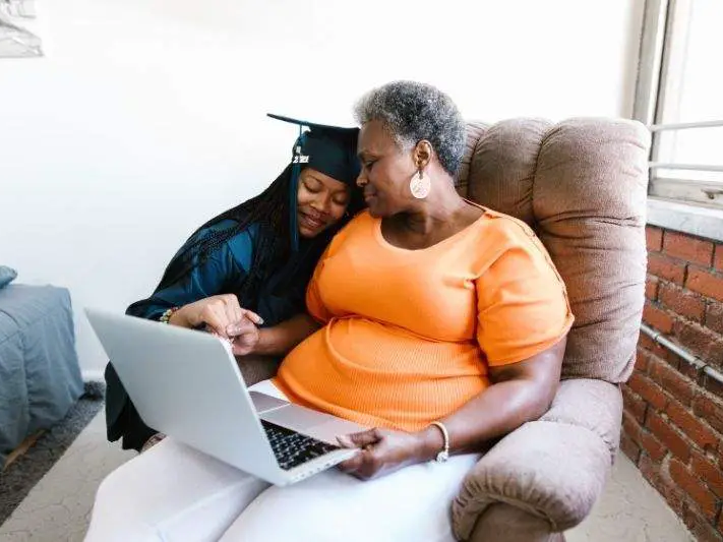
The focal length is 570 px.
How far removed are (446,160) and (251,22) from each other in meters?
0.97

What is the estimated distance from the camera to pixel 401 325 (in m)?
1.14

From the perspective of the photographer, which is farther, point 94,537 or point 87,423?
point 87,423

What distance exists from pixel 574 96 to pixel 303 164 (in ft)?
3.26

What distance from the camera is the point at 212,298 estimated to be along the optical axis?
1.16 m

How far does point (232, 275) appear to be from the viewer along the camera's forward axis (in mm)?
1342

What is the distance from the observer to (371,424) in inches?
41.5

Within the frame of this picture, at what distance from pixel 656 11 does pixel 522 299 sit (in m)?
1.25

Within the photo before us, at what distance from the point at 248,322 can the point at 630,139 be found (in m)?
0.90

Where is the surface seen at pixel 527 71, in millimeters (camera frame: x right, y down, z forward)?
(522, -629, 1822)

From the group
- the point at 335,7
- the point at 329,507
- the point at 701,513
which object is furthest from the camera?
the point at 335,7

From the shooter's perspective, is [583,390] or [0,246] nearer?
[583,390]

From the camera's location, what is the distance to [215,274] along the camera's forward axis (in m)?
1.32

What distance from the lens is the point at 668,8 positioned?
5.78ft

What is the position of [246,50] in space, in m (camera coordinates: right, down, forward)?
(-0.37, -0.71, 1.84)

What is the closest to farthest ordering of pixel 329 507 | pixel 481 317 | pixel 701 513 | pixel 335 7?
1. pixel 329 507
2. pixel 481 317
3. pixel 701 513
4. pixel 335 7

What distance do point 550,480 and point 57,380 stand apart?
1.72 meters

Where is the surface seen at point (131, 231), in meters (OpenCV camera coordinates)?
(-0.81, -0.14, 2.01)

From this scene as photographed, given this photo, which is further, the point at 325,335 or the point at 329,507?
the point at 325,335

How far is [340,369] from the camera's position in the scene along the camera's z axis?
1.13 metres

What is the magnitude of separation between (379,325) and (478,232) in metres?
0.27

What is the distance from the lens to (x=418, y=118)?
118 cm

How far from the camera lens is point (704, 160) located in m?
1.80
